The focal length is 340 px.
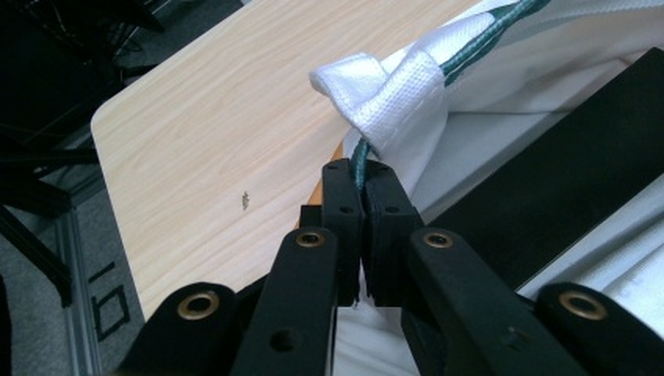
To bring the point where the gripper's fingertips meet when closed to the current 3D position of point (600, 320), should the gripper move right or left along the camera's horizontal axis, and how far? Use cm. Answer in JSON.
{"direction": "right", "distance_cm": 3.4}

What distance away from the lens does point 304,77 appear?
1.024 ft

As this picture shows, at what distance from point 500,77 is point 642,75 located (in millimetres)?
75

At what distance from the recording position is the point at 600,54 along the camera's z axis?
21.3 centimetres

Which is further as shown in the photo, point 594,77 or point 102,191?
point 102,191

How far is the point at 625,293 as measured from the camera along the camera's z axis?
6.43 inches

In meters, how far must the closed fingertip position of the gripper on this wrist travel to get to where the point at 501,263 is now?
0.088

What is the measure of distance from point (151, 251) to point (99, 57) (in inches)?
58.71

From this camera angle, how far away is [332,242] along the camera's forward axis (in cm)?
7.5

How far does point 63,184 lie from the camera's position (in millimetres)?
1256

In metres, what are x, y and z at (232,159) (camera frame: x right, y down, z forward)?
(-0.086, -0.025, 0.296)

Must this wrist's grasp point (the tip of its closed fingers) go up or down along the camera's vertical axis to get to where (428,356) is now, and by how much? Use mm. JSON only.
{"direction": "down", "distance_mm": 34}

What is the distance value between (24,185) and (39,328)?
1.453ft

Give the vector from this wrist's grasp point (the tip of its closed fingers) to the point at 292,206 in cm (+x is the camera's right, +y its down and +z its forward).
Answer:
(-4.0, 1.2, 15.0)

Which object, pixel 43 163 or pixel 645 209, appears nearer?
pixel 645 209

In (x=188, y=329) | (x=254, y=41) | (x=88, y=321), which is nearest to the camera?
(x=188, y=329)

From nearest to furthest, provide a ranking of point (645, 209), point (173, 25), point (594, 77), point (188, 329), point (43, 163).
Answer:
point (188, 329) → point (645, 209) → point (594, 77) → point (43, 163) → point (173, 25)

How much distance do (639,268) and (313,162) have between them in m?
0.207

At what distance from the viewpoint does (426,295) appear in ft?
0.223

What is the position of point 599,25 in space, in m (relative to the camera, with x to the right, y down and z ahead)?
(0.161, -0.098, 0.203)

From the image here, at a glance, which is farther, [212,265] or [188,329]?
[212,265]

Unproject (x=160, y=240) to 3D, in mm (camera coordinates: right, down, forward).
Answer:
(-142, 44, 281)

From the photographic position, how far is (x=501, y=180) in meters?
0.170

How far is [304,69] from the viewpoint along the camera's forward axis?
316mm

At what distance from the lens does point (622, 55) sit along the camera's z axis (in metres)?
0.212

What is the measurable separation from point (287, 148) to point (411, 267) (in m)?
0.222

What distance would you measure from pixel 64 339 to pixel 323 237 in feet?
4.135
